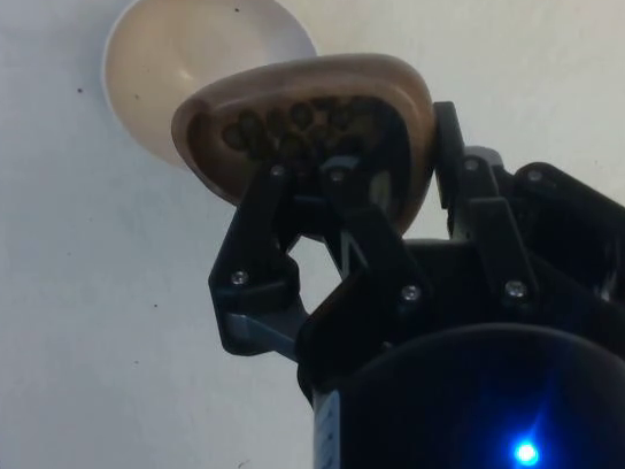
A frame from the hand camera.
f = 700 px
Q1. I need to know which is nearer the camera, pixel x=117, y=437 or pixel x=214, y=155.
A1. pixel x=214, y=155

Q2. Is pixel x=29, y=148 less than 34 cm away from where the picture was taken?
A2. no

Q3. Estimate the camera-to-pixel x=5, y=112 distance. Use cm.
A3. ~45.0 cm

